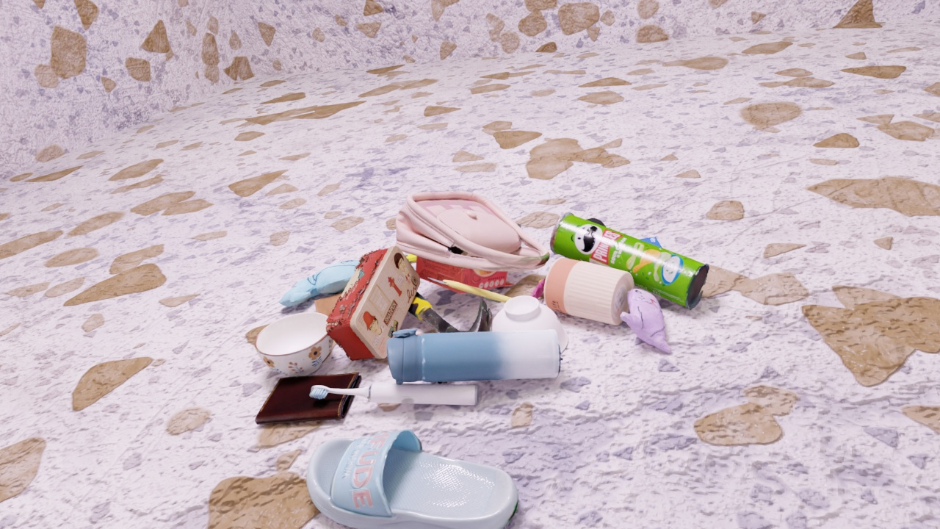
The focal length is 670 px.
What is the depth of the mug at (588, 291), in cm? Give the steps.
Edges: (544, 282), (627, 300)
Actual span across the line of sight ≈ 12.5 cm
Span in pixels = √((627 − 544)² + (300 − 282)²) = 85 px
Depth = focal length × actual span / span in pixels = 670 × 12.5 / 85 = 98.5 cm
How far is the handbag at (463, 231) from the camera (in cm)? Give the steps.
Edges: (396, 223), (550, 253)
Actual span across the line of sight ≈ 24.6 cm
Span in pixels = √((550 − 396)² + (253 − 223)²) = 157 px
Depth = focal length × actual span / span in pixels = 670 × 24.6 / 157 = 105.0 cm
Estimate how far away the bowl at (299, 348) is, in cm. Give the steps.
Edges: (254, 344), (334, 344)
Actual span across the line of sight ≈ 11.8 cm
Span in pixels = 334 − 254 = 80 px
Depth = focal length × actual span / span in pixels = 670 × 11.8 / 80 = 98.8 cm
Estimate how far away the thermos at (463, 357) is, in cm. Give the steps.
Edges: (387, 357), (561, 351)
Actual span across the line of sight ≈ 22.4 cm
Span in pixels = √((561 − 387)² + (357 − 351)²) = 174 px
Depth = focal length × actual span / span in pixels = 670 × 22.4 / 174 = 86.3 cm
